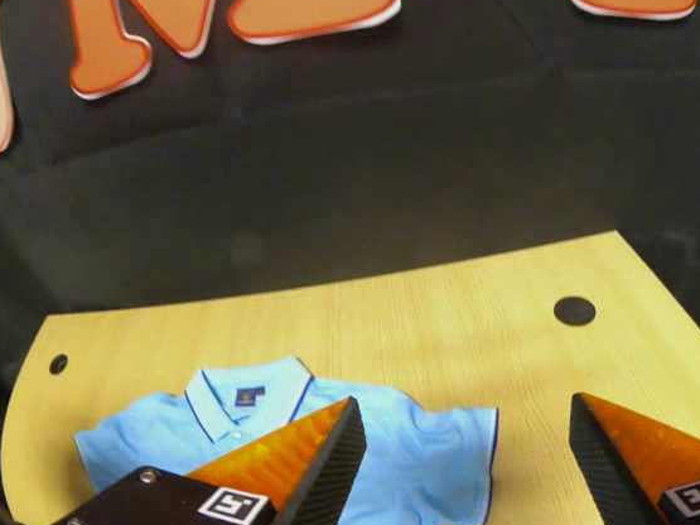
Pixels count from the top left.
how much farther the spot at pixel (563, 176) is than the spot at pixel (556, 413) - 11.4 centimeters
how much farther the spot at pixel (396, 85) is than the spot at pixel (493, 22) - 7.3 centimeters
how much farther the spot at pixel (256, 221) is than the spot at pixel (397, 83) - 15.4 centimeters
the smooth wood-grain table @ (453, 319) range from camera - 46.8 centimeters
